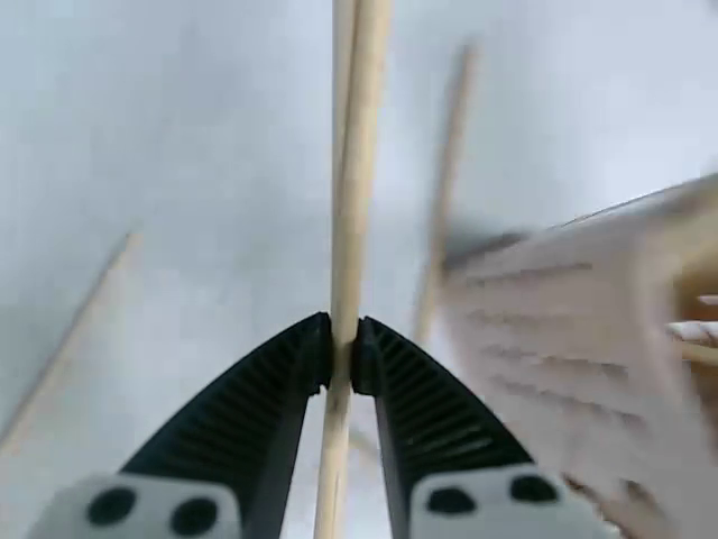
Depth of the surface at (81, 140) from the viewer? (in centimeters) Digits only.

24.8

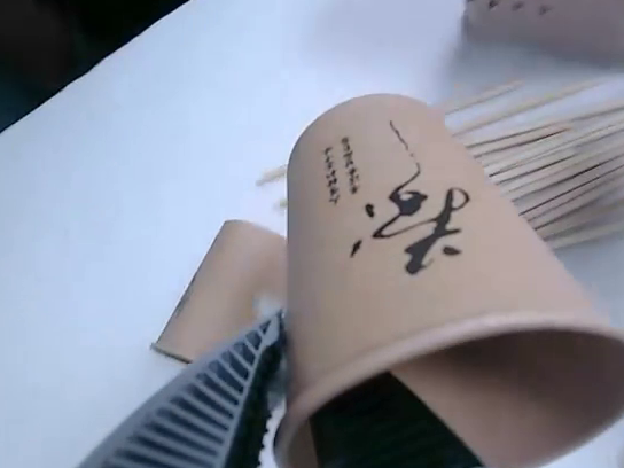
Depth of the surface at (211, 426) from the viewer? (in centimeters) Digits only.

9.5

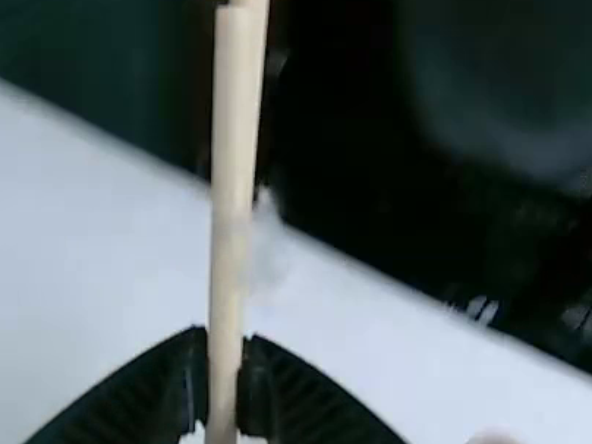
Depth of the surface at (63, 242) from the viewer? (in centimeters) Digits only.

51.3

